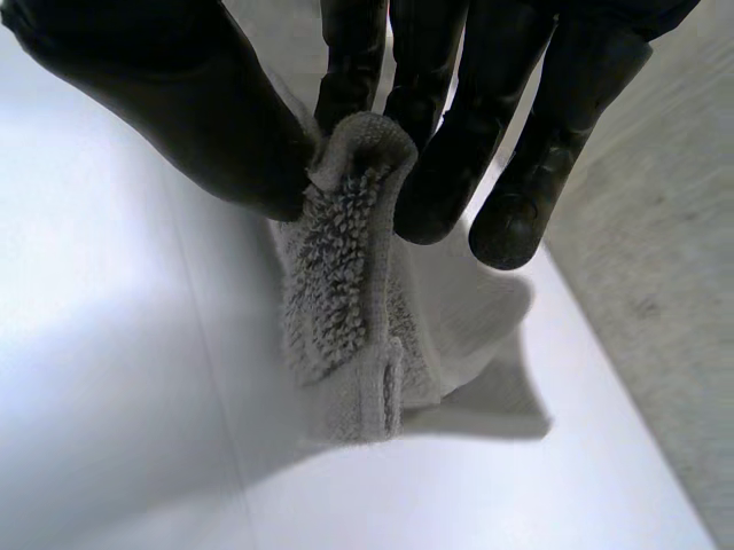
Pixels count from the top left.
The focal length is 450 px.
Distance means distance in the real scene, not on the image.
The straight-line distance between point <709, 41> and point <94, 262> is 26.3 inches.
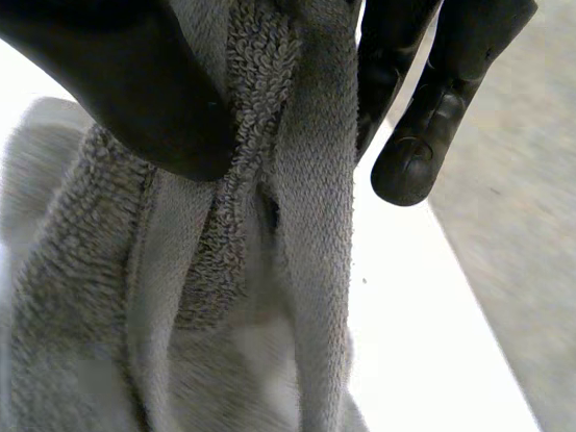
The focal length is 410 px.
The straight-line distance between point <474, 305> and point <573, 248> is 5.9 inches.
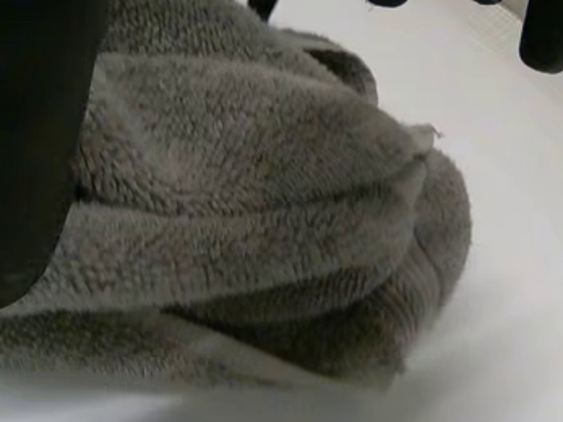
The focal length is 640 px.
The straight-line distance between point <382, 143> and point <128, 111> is 3.3 inches.
